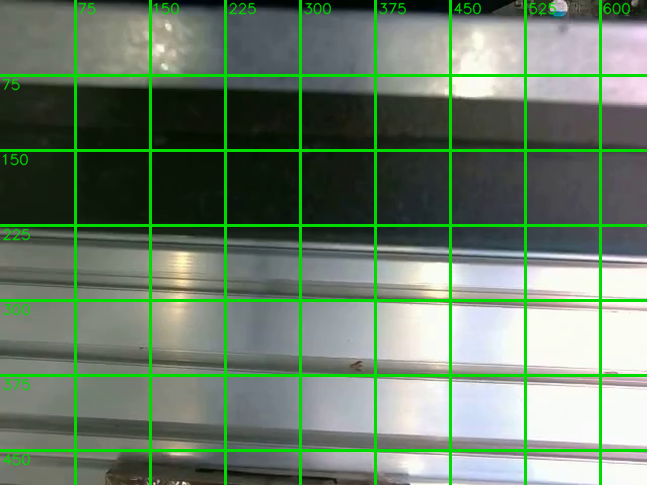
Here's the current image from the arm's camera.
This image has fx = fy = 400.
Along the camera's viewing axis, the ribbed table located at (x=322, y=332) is 21.3 cm out.
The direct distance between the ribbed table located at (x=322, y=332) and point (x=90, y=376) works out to 12.7 cm.
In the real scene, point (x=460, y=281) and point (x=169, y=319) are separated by 15.6 cm, point to point.
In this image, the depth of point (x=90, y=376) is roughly 21.3 cm.
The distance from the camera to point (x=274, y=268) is 21.3 cm.
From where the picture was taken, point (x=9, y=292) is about 21.3 cm away.
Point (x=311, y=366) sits 21.4 cm from the camera.
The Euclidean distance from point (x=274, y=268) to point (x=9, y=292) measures 14.4 cm.
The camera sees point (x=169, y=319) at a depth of 21.4 cm.
